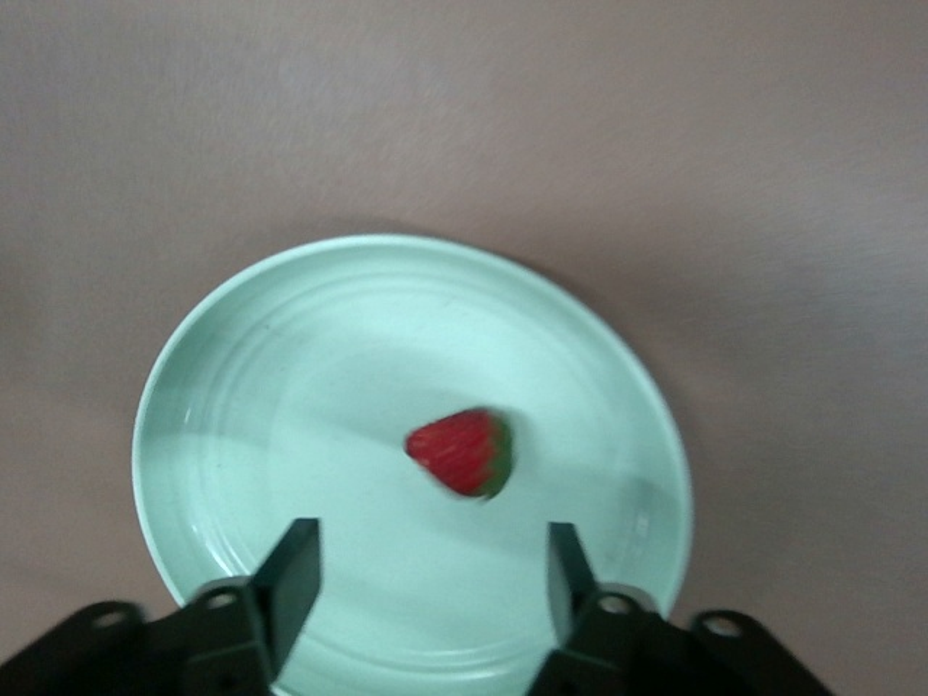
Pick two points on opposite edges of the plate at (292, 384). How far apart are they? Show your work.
Physical size: about 19.3 cm
Edge pixels: (134, 465), (685, 465)
Size in pixels = 685 - 134 = 551 px
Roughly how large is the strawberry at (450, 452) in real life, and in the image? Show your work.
Physical size: about 3.7 cm
Edge pixels: (406, 452), (511, 452)
Size in pixels = 511 - 406 = 105 px
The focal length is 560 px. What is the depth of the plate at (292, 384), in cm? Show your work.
Distance from the camera = focal length * physical size / size in pixels = 560 * 19.3 / 551 = 19.6 cm
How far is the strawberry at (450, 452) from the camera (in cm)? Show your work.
Distance from the camera = focal length * physical size / size in pixels = 560 * 3.7 / 105 = 19.7 cm
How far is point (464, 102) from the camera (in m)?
0.181
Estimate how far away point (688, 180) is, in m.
0.180
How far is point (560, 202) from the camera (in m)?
0.186
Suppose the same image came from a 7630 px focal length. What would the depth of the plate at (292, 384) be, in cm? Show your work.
Distance from the camera = focal length * physical size / size in pixels = 7630 * 19.3 / 551 = 267.3 cm
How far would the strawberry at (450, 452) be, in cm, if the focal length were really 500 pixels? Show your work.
Distance from the camera = focal length * physical size / size in pixels = 500 * 3.7 / 105 = 17.6 cm
